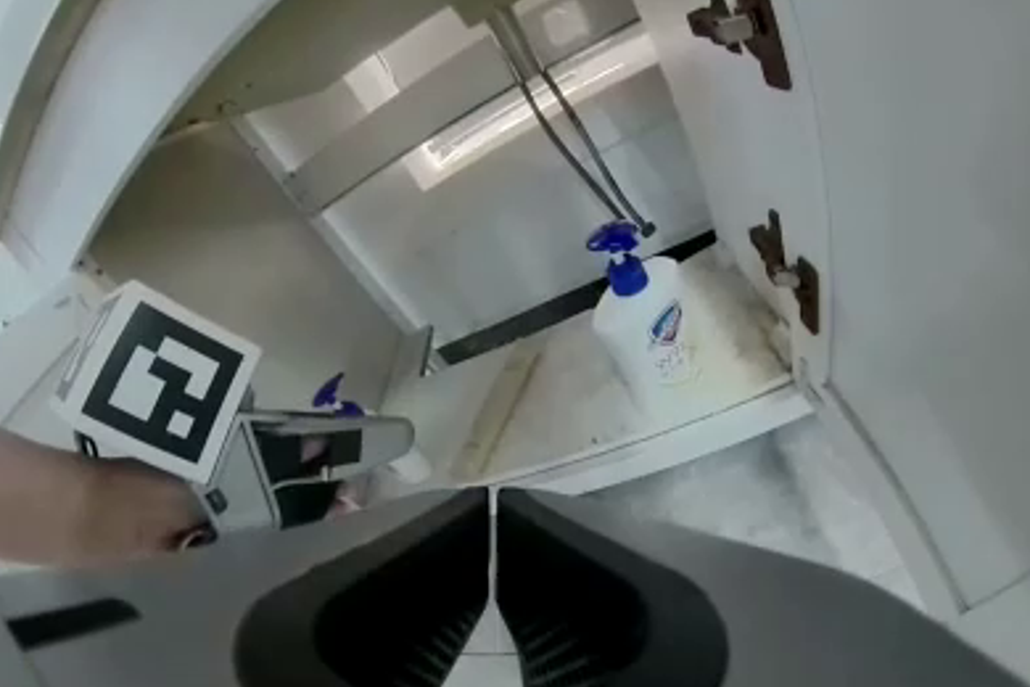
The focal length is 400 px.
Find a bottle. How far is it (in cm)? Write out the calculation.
Pixel: (643, 326)
Edge pixels: (592, 320), (686, 304)
Size in the image = sqrt((686 - 592)^2 + (320 - 304)^2) = 95 px
Actual size ≈ 8.0 cm
Depth = focal length * actual size / size in the image = 400 * 8.0 / 95 = 33.7 cm
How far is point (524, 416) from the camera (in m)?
0.47
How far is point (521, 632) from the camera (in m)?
0.09
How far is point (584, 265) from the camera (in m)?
0.78
